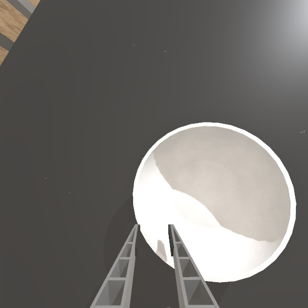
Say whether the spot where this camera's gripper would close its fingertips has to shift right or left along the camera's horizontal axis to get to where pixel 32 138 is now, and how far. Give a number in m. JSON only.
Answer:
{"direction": "left", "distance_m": 0.168}

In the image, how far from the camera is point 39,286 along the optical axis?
0.212 m

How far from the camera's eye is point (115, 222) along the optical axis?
195 millimetres

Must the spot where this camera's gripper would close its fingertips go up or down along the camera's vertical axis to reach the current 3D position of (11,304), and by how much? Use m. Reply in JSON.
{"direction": "down", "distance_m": 0.128}

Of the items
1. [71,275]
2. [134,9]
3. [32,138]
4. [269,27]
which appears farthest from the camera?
[32,138]

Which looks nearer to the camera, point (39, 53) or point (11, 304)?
point (11, 304)

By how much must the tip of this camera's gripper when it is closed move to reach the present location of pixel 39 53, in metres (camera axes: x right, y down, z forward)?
(-0.169, -0.206, 0.124)

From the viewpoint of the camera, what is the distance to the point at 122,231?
0.627ft

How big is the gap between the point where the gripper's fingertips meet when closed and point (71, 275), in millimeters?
137

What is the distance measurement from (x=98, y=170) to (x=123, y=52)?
0.483 feet

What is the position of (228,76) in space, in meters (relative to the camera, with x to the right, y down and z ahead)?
(0.075, -0.078, 0.179)

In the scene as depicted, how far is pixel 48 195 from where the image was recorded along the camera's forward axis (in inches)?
8.88

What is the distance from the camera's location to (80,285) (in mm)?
197

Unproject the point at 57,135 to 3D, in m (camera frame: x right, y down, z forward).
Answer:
(-0.127, -0.024, 0.234)

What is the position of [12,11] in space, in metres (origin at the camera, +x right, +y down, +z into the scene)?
(-1.238, -1.243, 1.561)

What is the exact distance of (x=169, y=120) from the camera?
0.192m

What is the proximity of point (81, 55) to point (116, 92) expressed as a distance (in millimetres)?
82

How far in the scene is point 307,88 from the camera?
0.158 metres

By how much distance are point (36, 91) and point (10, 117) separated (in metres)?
0.058

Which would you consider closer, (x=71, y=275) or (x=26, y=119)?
(x=71, y=275)

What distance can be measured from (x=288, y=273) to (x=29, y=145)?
1.042ft

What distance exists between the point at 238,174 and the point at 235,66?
10.8cm

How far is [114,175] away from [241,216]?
13.2 cm

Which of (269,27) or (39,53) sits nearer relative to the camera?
(269,27)

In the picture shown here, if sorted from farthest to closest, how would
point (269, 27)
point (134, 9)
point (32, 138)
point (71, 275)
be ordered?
1. point (32, 138)
2. point (134, 9)
3. point (71, 275)
4. point (269, 27)

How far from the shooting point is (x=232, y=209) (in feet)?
0.523

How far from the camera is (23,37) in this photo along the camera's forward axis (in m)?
0.278
